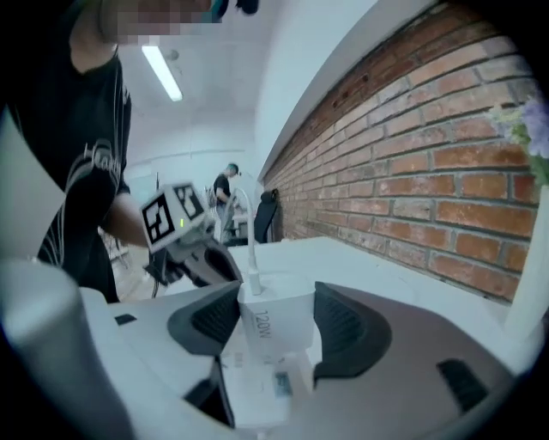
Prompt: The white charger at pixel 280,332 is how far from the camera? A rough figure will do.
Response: 80 mm

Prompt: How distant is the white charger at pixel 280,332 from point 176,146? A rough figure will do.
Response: 3658 mm

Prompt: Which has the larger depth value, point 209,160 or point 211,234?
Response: point 209,160

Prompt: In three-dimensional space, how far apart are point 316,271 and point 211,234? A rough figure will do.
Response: 274 mm

